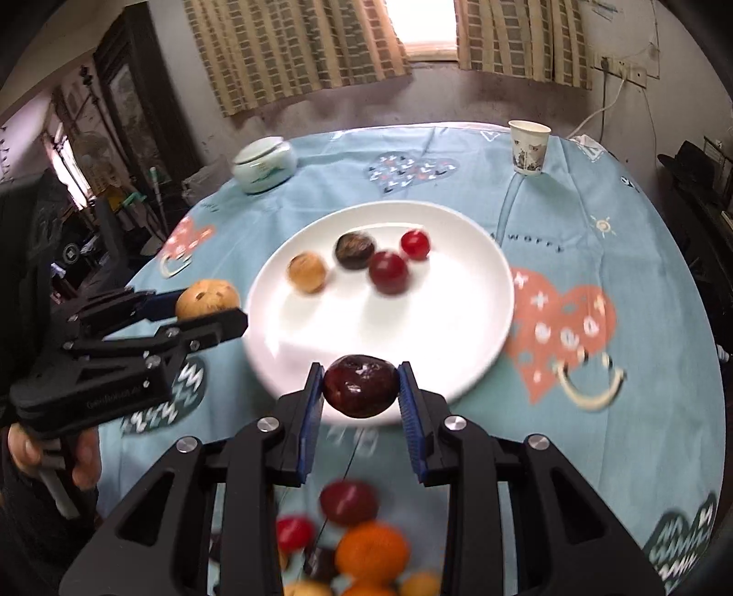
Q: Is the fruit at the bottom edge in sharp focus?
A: No, it's blurry.
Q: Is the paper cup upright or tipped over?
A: The paper cup is standing upright.
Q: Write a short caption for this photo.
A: A black gripper holds a dark red fruit over a white plate on a blue tablecloth.
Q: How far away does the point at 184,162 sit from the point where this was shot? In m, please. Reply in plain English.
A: From the lens, the point at 184,162 is about 1.261 metres away.
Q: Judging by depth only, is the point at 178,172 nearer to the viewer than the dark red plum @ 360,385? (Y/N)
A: N.
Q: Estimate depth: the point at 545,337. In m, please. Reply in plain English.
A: The point at 545,337 appears at a camera distance of 0.212 metres.
